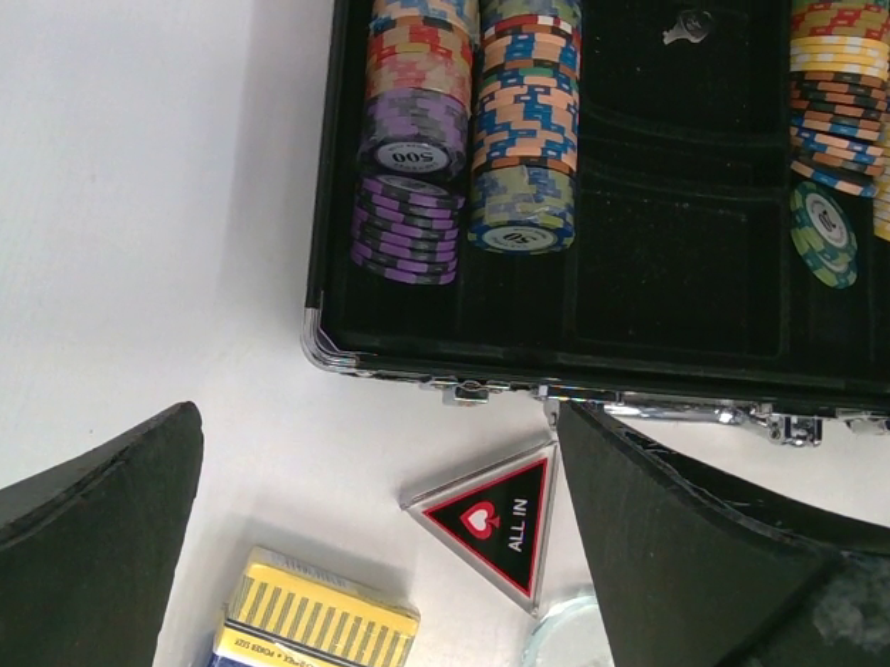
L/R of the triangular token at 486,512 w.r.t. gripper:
Right
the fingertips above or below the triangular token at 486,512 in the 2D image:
Above
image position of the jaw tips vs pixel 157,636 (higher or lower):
Higher
